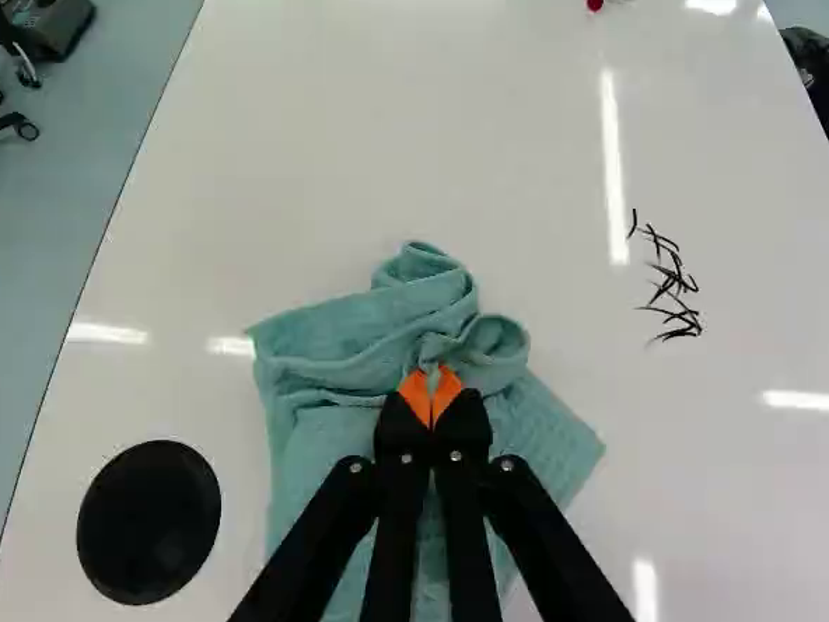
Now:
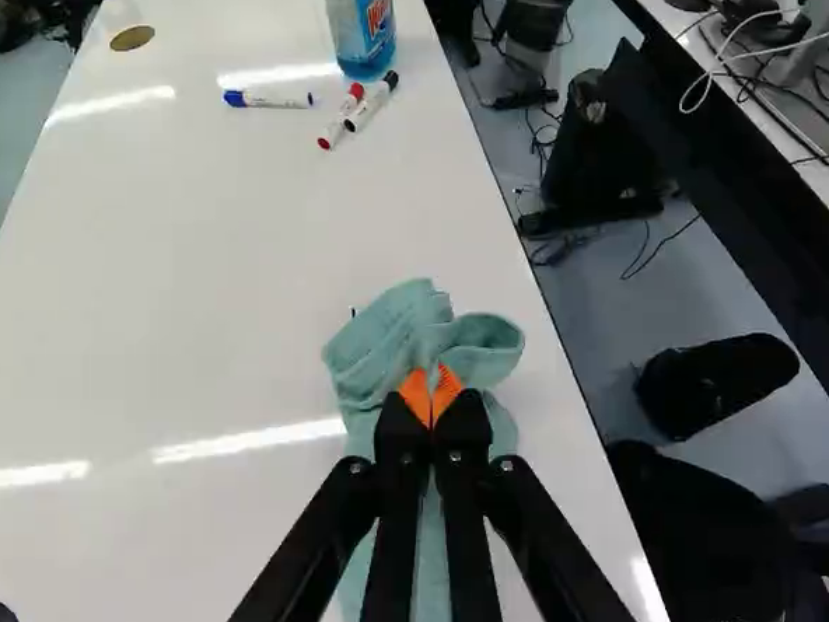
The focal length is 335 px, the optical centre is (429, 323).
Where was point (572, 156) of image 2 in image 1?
hidden
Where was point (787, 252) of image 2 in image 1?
out of view
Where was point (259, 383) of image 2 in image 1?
[519, 267]
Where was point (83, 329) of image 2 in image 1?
[303, 158]
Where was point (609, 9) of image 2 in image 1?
out of view
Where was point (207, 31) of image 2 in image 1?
out of view
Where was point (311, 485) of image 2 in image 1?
[586, 402]
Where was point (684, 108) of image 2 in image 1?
out of view
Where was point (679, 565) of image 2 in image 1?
hidden
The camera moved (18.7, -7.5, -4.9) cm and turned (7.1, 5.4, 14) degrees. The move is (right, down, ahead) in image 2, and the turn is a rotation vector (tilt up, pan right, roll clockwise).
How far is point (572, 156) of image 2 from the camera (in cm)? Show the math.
Same point in image 1: hidden, so can't triangulate
Depth by eye ≈ 117.2 cm
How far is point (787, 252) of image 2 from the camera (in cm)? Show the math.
Same point in image 1: out of view, so can't triangulate
Depth by eye ≈ 45.7 cm
